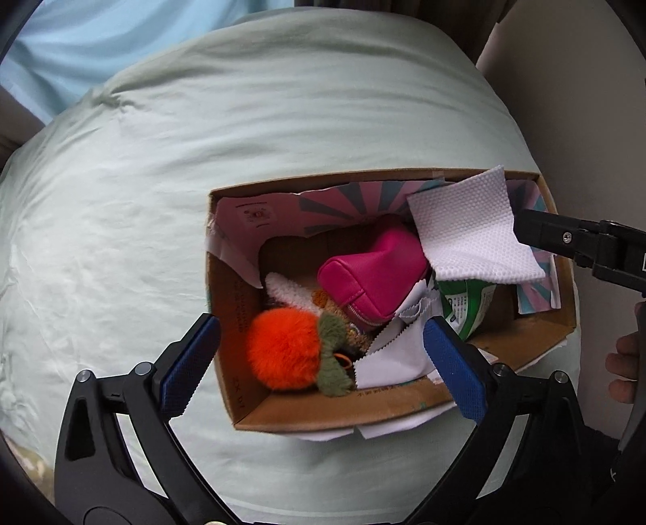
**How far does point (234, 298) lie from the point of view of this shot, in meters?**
0.171 m

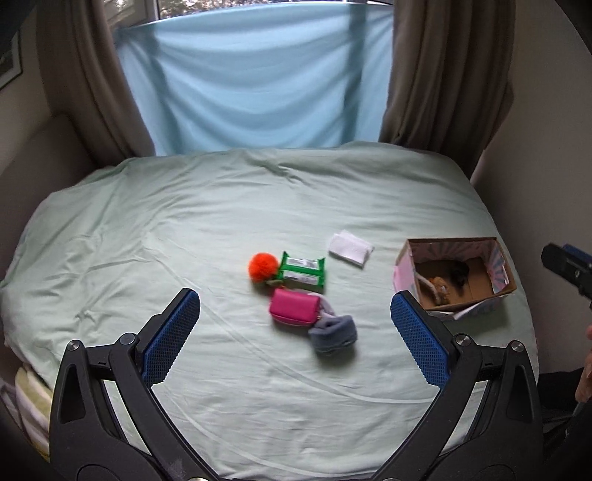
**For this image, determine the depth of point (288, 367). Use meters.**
0.391 m

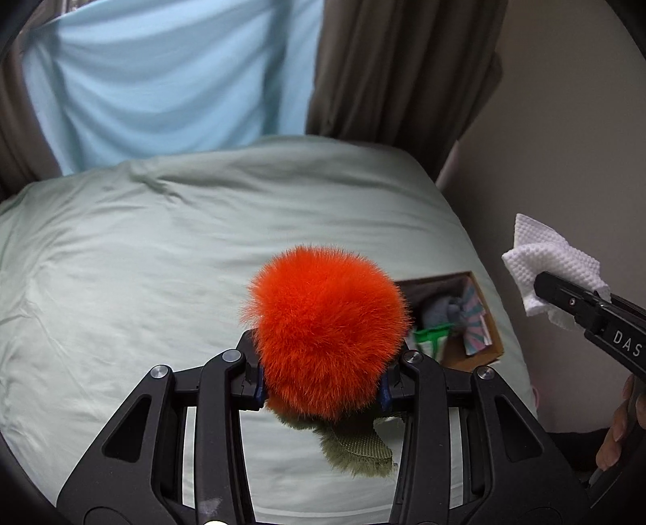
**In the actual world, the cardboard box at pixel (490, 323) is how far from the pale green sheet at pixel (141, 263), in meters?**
0.634 m

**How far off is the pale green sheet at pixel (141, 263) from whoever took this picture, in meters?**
0.395 m

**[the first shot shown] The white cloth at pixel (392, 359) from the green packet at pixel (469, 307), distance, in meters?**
0.072 m

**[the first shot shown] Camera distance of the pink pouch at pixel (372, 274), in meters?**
0.164 m

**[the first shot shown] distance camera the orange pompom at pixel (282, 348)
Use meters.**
0.163 m

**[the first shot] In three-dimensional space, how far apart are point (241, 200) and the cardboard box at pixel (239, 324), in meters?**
0.090 m

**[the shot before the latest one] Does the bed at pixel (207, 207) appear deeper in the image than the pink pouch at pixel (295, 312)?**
Yes

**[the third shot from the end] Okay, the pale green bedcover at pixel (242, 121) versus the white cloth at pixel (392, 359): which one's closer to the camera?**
The white cloth

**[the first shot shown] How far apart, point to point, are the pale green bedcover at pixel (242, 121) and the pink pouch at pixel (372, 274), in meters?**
0.262 m

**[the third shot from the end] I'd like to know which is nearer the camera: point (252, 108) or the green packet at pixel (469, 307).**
The green packet at pixel (469, 307)

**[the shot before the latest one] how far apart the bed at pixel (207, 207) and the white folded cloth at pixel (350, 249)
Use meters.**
0.429 m

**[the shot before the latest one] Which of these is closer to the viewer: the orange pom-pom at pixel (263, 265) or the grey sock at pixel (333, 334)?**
The grey sock

